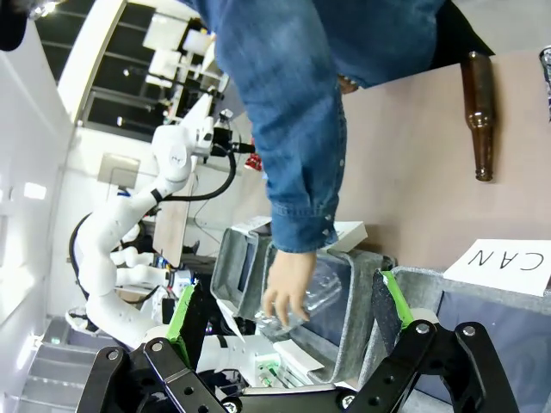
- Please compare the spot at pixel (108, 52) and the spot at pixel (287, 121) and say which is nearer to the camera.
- the spot at pixel (287, 121)
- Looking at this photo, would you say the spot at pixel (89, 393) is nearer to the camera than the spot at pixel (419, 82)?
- yep
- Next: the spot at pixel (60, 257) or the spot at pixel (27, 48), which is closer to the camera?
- the spot at pixel (27, 48)
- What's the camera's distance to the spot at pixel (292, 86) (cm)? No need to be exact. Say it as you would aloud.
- thirty-four centimetres
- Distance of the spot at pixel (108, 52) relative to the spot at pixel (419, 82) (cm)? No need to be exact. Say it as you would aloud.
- six hundred thirty-three centimetres
